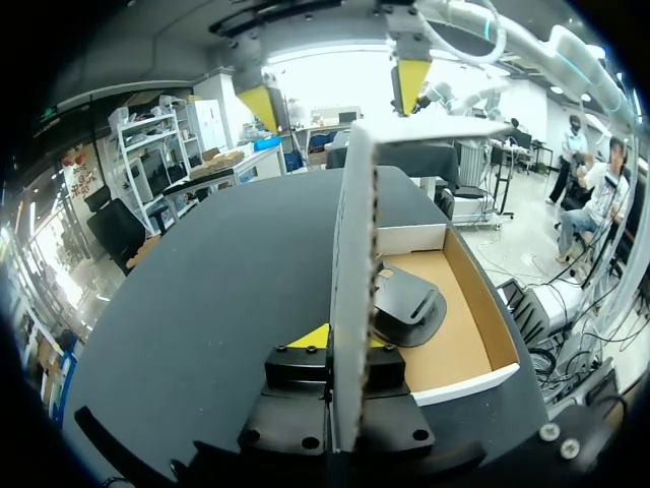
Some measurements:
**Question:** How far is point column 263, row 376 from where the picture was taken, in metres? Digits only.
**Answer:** 0.168

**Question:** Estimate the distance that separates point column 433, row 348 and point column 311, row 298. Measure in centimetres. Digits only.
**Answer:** 14.5

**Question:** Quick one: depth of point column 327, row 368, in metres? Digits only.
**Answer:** 0.069

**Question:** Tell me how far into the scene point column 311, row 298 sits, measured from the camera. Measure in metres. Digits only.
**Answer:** 0.244

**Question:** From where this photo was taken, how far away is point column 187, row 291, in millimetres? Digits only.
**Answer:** 275

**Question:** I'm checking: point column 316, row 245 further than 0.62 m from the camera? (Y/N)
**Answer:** N

